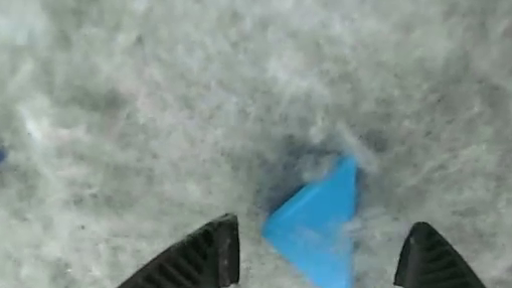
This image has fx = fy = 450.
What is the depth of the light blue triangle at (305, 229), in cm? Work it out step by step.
Physical size ≈ 2.3 cm
Endpoints: (263, 227), (346, 232)
Size in pixels = sqrt((346 - 263)^2 + (232 - 227)^2) = 83 px
Distance = focal length * physical size / size in pixels = 450 * 2.3 / 83 = 12.5 cm
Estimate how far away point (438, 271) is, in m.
0.10
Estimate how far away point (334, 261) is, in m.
0.13
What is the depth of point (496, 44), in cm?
11.1
